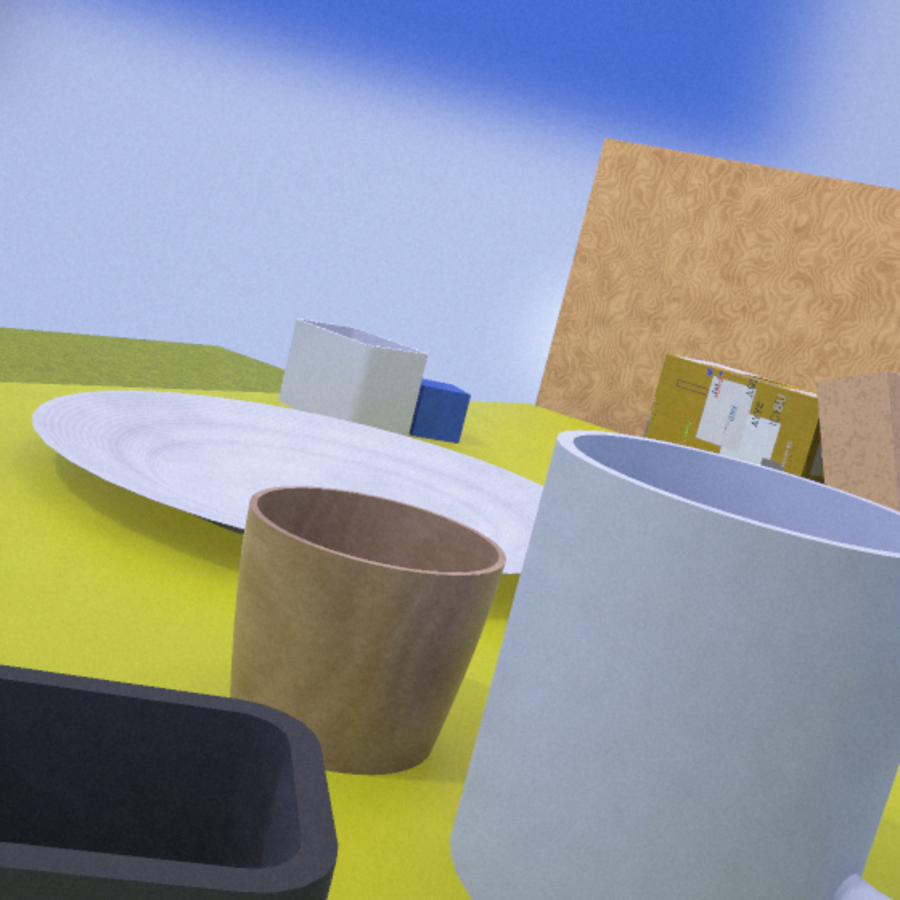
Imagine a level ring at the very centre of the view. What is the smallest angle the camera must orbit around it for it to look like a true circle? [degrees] 80 deg
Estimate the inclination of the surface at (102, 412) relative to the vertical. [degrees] 78 deg
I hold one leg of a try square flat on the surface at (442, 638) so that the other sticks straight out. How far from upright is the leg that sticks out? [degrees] 85 deg
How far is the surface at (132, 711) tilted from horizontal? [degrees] 90 deg
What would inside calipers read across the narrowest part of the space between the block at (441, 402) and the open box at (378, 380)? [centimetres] 0.4cm
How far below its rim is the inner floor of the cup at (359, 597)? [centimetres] 4.4cm
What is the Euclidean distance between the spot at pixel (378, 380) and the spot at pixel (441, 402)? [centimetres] 5.2cm
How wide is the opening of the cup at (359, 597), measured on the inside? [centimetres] 5.5cm
